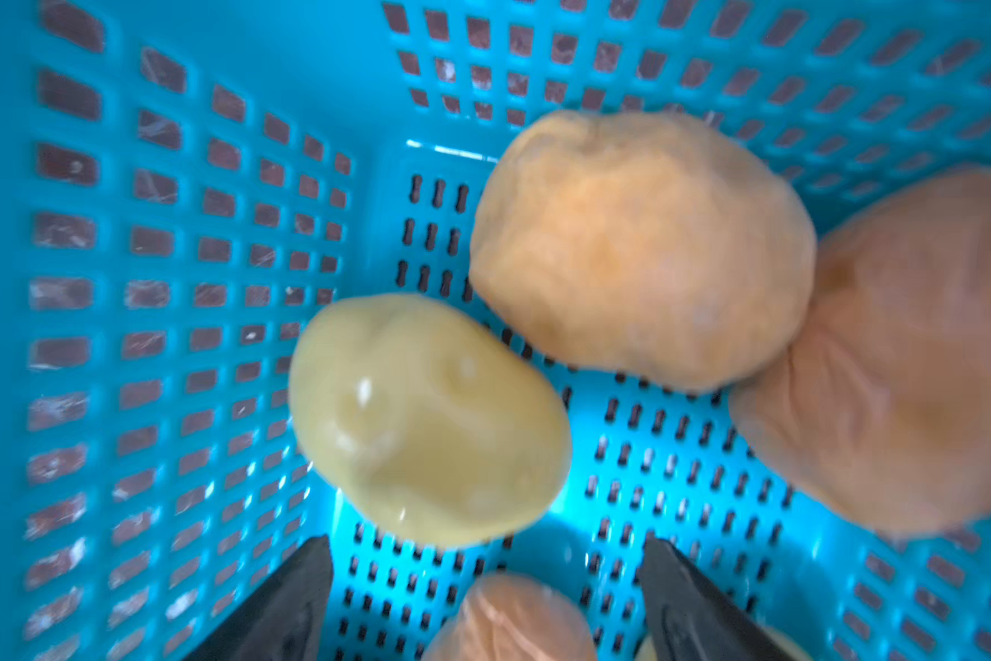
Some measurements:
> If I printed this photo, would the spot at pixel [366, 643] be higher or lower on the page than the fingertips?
Lower
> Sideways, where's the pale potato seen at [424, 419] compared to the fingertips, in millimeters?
Left 17 mm
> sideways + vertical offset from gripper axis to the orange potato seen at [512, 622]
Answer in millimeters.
Right 9 mm, then down 51 mm
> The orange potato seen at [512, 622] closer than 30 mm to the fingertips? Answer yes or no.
No
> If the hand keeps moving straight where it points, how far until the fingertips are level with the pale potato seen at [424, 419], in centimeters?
2.0 cm
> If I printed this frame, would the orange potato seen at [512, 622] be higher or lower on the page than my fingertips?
Lower
